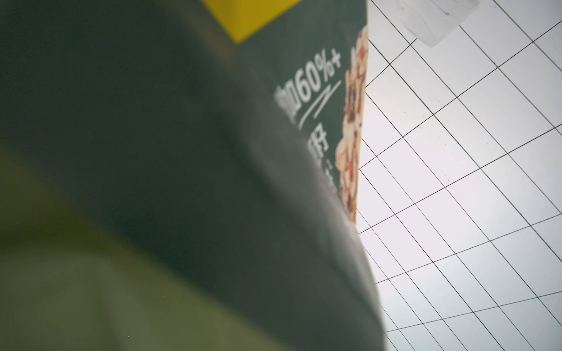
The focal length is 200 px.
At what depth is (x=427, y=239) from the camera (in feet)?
1.945

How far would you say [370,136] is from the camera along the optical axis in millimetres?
585

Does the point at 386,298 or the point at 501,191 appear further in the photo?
the point at 386,298

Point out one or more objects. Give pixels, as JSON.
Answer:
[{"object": "pouch", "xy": [182, 152]}]

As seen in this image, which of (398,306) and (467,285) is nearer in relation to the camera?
(467,285)

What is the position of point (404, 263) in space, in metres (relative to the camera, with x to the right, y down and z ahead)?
(0.424, 0.264, 0.636)

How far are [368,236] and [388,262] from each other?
0.340 feet

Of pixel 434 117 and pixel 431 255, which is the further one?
pixel 431 255

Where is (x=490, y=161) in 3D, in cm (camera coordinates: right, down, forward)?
(54.3, -3.3, 49.2)

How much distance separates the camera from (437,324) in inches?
25.48

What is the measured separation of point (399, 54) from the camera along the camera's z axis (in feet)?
1.671

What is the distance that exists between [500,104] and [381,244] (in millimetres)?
450

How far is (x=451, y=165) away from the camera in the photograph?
52.4 cm

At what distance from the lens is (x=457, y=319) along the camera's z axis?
0.619 meters

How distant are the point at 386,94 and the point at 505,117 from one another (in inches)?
10.26

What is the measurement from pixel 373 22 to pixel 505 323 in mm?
877

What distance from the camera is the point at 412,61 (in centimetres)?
50.2

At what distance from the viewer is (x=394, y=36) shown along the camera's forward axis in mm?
503
